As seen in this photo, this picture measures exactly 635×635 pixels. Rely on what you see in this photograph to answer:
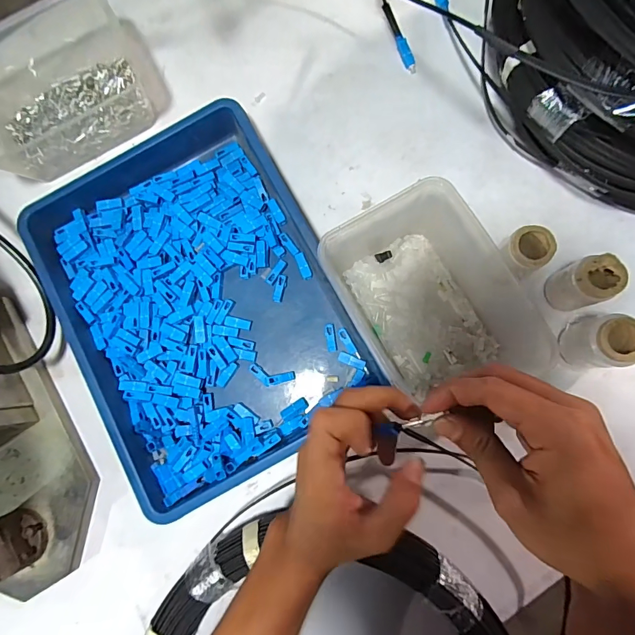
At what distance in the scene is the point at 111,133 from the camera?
1.376 feet

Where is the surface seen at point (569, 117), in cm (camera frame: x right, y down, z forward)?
(19.2, -15.2, 31.5)

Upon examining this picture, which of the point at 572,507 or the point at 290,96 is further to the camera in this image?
the point at 290,96

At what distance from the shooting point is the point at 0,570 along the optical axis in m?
0.333

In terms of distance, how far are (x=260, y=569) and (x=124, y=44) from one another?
51.7cm

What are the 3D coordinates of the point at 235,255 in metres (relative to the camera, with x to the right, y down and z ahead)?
(-0.077, -0.058, 0.389)

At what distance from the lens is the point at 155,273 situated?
392 mm

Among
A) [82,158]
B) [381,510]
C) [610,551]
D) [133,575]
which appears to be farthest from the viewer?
[82,158]

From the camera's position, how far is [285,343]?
38.8cm

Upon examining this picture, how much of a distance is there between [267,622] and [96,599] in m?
0.198

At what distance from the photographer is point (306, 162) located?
0.414 m

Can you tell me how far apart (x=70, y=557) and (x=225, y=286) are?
275mm

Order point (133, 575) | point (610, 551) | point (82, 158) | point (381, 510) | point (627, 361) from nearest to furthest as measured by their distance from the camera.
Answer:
point (610, 551), point (381, 510), point (627, 361), point (133, 575), point (82, 158)

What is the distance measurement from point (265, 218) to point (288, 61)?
177mm

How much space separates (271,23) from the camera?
0.435 meters

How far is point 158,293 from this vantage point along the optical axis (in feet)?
1.279

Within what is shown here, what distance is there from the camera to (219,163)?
16.18 inches

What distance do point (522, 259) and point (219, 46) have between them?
1.235ft

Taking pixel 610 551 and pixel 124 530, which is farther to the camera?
pixel 124 530

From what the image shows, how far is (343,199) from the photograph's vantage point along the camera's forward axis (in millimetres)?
406

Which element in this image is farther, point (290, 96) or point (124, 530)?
point (290, 96)

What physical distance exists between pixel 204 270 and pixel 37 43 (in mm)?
283

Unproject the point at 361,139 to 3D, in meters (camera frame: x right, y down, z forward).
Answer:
(0.043, -0.177, 0.412)
